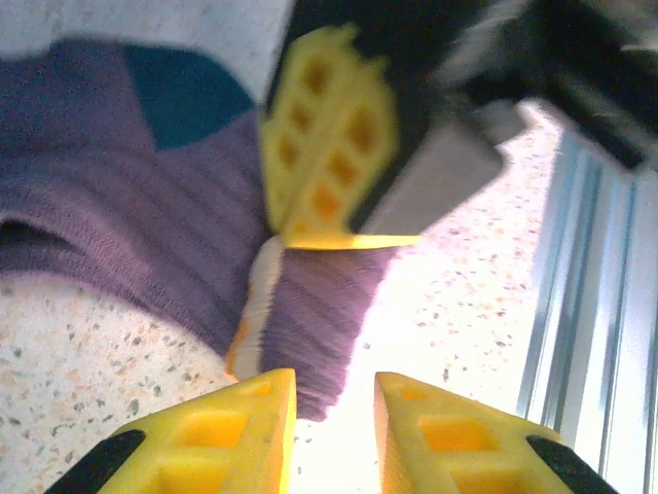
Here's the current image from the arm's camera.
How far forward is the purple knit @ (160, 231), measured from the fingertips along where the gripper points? approx. 1.9 in
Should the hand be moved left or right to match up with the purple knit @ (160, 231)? left
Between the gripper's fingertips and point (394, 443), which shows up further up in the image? the gripper's fingertips
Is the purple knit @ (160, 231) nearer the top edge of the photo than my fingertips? yes
